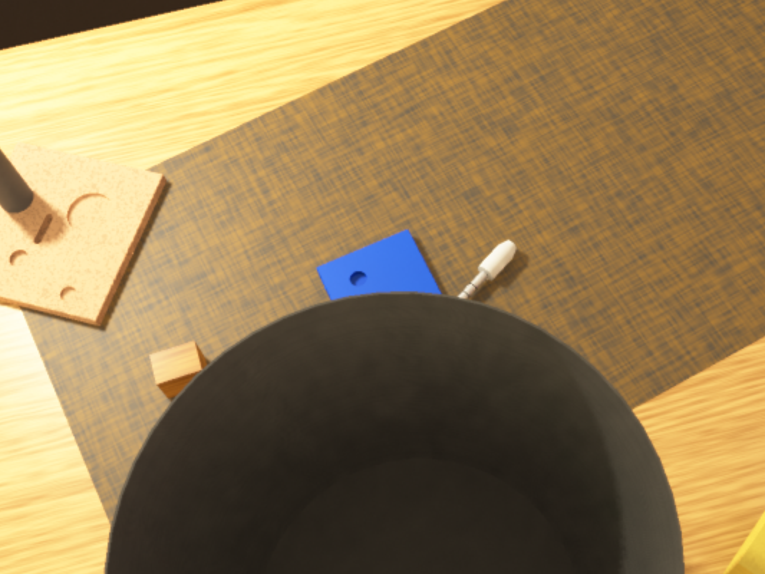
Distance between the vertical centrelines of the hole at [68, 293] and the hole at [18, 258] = 0.05 m
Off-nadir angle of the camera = 28 deg
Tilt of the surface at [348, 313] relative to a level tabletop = 89 deg
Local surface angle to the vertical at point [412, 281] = 90 deg
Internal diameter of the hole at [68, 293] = 0.01 m
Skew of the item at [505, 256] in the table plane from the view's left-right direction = 48 deg
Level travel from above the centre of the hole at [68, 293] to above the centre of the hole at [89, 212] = 0.06 m
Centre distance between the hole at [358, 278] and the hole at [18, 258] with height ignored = 0.24 m
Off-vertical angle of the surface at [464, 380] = 8 deg
